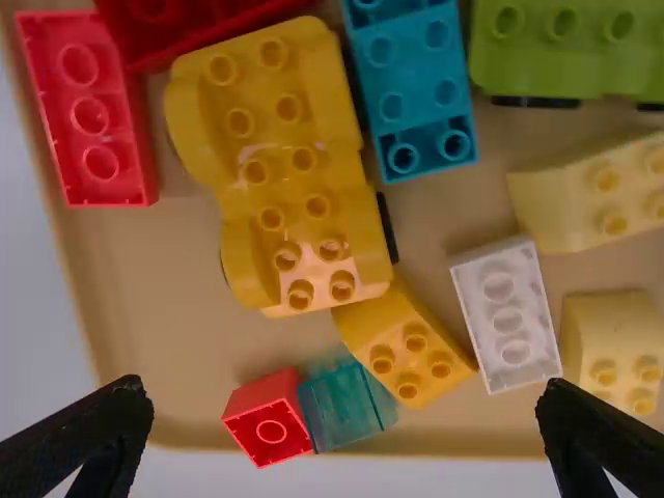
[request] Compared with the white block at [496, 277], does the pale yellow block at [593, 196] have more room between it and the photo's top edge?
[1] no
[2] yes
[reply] [1]
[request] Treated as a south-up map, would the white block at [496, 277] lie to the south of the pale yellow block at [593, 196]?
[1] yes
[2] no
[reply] [2]
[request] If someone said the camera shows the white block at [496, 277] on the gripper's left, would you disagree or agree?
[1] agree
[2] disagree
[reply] [2]
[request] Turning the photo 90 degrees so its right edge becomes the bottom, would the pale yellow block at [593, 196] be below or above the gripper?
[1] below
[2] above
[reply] [1]
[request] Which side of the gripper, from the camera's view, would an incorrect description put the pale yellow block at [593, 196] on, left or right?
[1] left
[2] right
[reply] [1]
